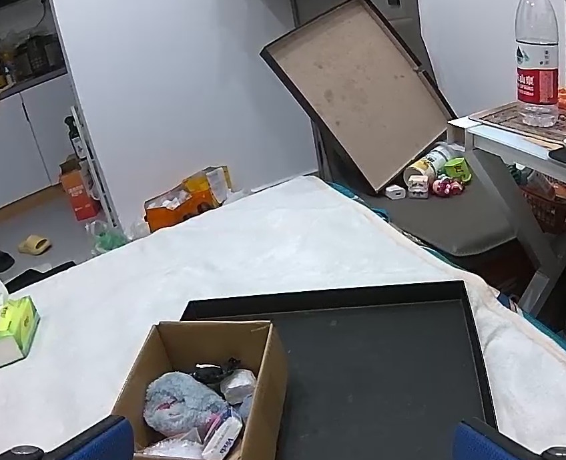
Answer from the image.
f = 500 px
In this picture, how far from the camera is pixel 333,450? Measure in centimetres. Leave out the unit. 50.0
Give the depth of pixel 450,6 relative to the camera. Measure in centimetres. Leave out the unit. 116.7
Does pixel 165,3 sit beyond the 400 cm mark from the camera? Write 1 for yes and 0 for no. 0
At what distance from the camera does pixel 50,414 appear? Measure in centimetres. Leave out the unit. 62.7
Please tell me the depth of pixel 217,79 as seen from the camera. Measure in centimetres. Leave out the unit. 190.6
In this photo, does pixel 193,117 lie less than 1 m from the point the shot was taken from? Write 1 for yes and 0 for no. 0
